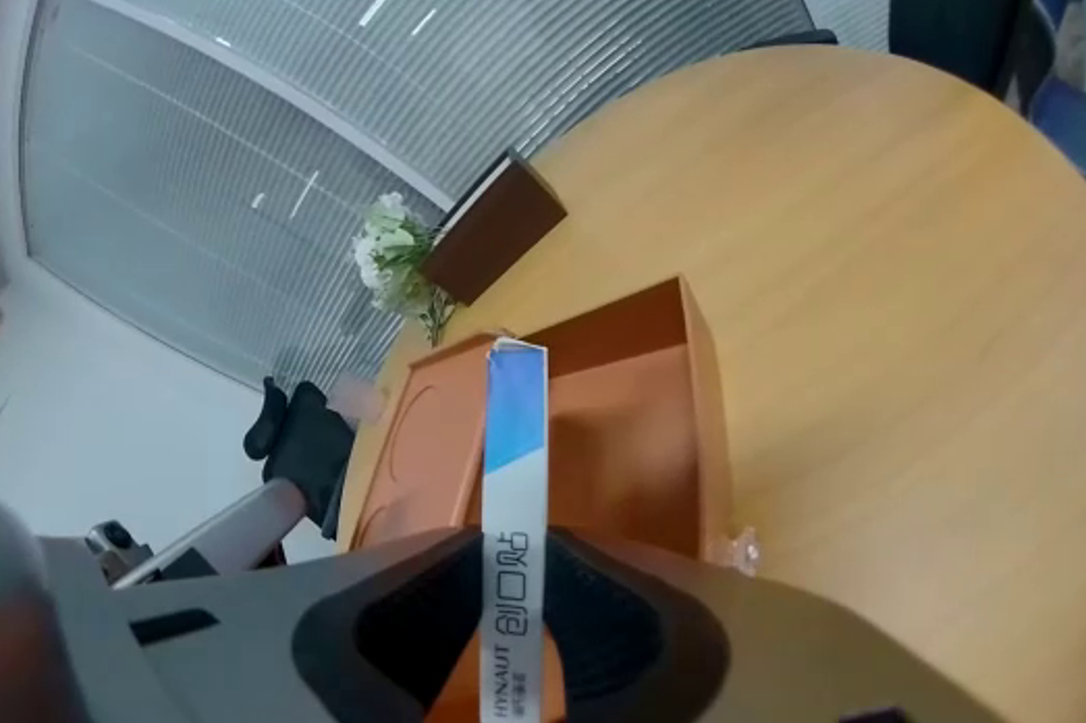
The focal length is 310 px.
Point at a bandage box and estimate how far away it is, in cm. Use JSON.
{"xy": [513, 526], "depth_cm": 10.1}
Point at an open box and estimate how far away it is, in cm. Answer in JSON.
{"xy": [623, 433], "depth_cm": 17.8}
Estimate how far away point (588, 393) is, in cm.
21.0
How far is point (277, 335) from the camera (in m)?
0.935
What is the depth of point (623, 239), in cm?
26.9
